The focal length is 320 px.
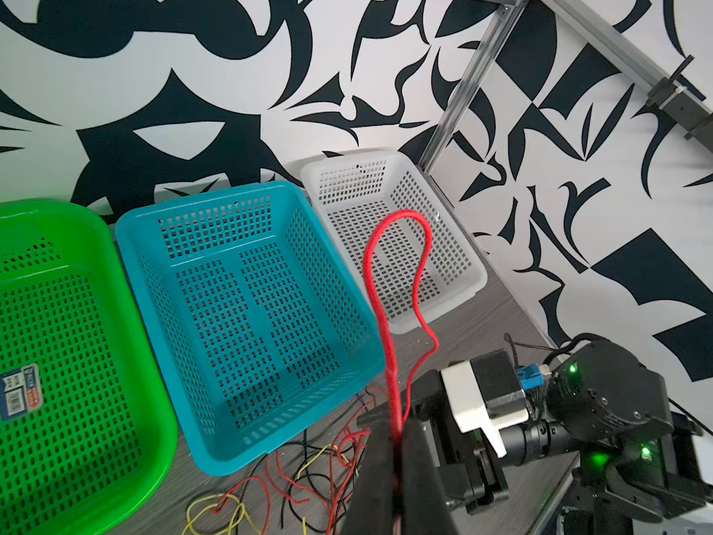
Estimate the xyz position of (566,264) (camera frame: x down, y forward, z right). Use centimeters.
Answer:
(-0.7, 67.9, 48.3)

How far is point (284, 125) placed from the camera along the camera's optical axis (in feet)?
1.913

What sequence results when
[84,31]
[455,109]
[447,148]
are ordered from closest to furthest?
[84,31] → [455,109] → [447,148]

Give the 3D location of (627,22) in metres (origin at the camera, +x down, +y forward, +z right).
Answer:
(-0.378, 0.469, 0.445)

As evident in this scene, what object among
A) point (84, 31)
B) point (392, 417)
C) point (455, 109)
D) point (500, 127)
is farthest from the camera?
point (455, 109)

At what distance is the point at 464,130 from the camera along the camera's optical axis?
0.799 meters

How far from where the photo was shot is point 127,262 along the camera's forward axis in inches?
17.19

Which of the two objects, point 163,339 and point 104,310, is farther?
point 104,310

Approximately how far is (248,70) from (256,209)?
0.651 ft

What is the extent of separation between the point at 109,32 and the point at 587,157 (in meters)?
0.754

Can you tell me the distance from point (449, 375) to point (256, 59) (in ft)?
1.571

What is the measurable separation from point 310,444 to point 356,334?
0.162m

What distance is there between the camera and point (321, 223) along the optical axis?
552 millimetres

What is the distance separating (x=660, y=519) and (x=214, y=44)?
2.165 ft

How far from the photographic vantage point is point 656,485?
232 mm

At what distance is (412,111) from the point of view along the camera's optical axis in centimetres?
72.9

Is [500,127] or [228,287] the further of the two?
[500,127]

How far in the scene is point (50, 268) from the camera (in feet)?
1.627

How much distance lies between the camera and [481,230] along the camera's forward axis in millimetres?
849

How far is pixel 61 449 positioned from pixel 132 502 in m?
0.145

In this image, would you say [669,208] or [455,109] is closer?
[669,208]

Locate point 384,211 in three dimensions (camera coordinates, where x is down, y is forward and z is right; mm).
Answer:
(-126, 752, 70)

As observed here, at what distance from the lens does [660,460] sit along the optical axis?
0.787 ft
